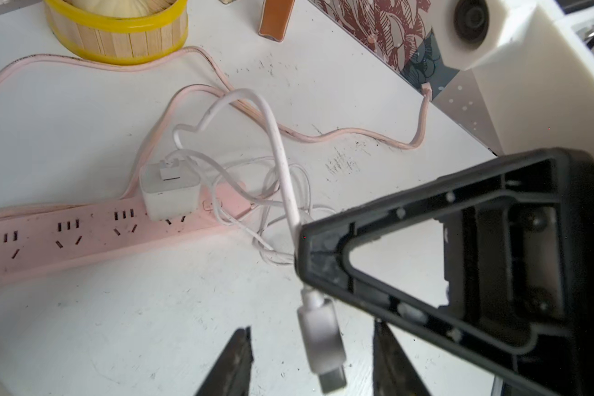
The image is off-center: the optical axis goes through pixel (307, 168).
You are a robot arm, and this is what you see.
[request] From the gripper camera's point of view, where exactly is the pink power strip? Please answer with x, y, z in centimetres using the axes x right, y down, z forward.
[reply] [-23.2, 6.3, 24.7]
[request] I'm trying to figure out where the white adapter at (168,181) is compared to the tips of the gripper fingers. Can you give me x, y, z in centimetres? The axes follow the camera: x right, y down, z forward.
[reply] [-11.3, -3.8, 15.5]
